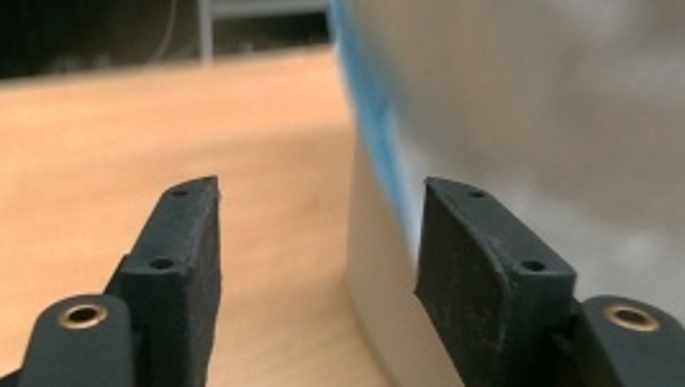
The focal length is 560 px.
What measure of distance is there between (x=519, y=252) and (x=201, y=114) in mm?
379

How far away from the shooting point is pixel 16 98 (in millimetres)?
423

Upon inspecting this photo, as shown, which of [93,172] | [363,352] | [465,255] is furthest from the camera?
[93,172]

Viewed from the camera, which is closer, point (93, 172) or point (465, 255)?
point (465, 255)

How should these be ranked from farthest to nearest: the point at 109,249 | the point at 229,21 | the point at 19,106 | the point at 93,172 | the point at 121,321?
the point at 229,21
the point at 19,106
the point at 93,172
the point at 109,249
the point at 121,321

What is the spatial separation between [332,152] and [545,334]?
1.064 ft

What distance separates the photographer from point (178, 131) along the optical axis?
0.402 metres

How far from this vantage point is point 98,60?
1.934m

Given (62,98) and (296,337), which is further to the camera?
(62,98)

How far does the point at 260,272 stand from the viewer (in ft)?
0.955

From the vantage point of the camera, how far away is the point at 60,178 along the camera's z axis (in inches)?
13.37

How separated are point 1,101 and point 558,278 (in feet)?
1.526

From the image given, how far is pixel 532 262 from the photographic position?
3.12 inches

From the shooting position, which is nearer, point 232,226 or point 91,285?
point 91,285

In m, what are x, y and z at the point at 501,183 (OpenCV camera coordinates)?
(0.040, -0.003, 0.148)

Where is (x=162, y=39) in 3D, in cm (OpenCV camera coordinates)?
(-64.9, -55.7, 194.6)

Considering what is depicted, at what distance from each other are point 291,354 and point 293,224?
0.309 feet

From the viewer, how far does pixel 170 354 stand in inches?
2.88

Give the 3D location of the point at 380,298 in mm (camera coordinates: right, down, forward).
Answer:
(16, 46, 246)

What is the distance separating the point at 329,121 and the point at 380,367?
0.228m

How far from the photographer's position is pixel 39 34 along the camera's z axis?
1.828 m

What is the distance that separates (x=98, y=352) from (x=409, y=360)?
190 mm

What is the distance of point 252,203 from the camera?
339mm
